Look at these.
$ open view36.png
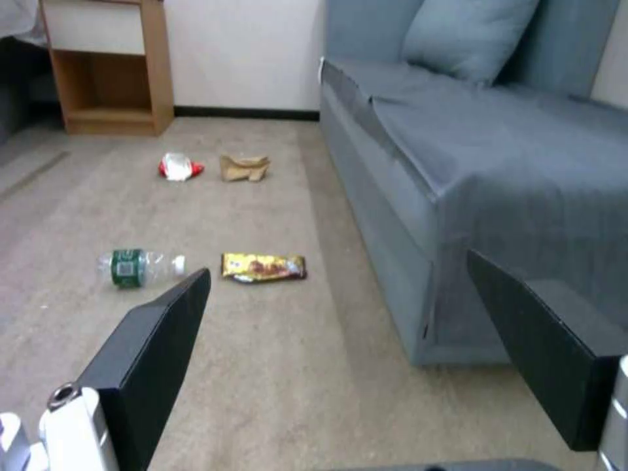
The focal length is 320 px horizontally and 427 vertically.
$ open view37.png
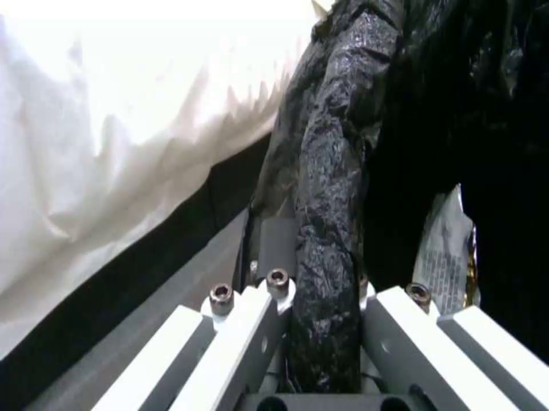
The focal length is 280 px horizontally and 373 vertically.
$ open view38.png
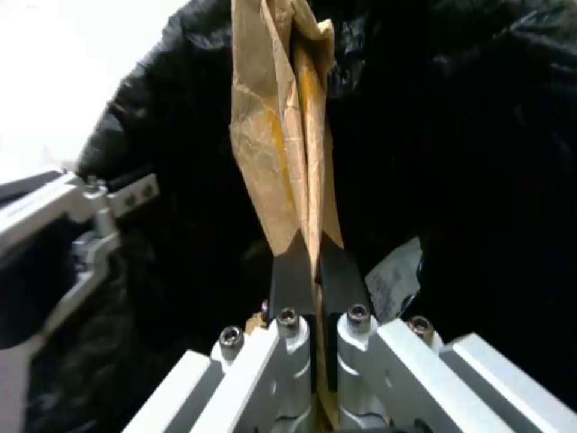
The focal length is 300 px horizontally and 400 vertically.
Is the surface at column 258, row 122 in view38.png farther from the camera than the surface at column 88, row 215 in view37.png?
No
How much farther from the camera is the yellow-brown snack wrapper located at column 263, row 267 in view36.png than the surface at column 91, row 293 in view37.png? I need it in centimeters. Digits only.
42.1
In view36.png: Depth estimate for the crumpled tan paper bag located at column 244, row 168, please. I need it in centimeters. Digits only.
119.5
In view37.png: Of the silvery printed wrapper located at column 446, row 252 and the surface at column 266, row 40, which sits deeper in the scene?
surface at column 266, row 40
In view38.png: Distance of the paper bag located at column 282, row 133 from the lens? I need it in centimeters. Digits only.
13.0
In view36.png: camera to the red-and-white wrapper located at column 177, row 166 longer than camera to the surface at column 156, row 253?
Yes
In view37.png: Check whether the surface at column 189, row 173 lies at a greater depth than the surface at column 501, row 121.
Yes
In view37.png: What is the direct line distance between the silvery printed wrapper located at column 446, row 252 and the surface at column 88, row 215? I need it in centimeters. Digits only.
33.4
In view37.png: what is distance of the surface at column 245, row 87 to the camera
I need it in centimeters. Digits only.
47.3
